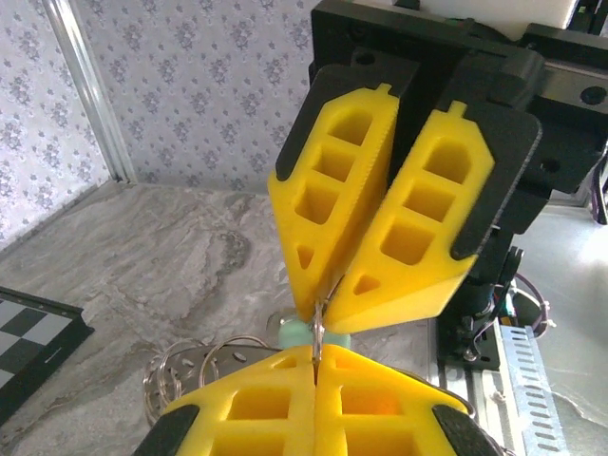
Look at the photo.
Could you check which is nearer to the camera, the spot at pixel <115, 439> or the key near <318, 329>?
The key near <318, 329>

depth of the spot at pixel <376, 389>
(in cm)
7.0 cm

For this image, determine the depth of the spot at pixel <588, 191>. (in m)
0.673 m

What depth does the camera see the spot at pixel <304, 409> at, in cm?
6.3 cm

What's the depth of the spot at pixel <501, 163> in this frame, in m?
0.090 m

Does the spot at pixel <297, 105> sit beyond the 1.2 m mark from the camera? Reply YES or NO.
NO

